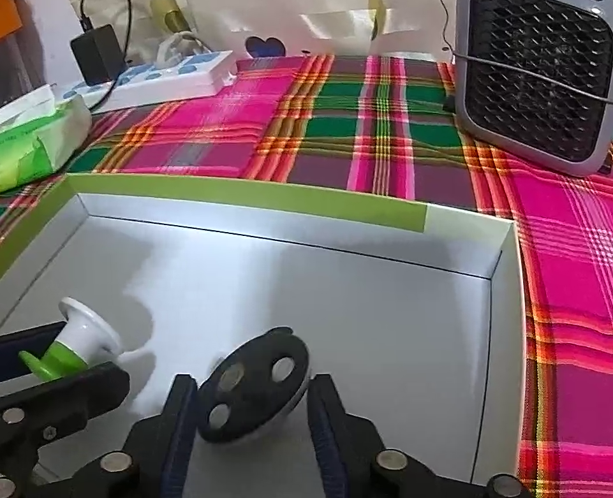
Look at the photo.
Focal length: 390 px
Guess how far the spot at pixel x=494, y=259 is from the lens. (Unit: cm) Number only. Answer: 15.7
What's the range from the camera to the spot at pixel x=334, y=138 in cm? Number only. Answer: 26.8
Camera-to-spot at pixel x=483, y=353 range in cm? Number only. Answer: 14.1
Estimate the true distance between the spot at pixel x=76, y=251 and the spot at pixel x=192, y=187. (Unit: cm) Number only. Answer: 8.9
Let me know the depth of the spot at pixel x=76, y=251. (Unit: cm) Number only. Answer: 20.5
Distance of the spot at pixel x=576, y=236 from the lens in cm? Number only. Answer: 18.6
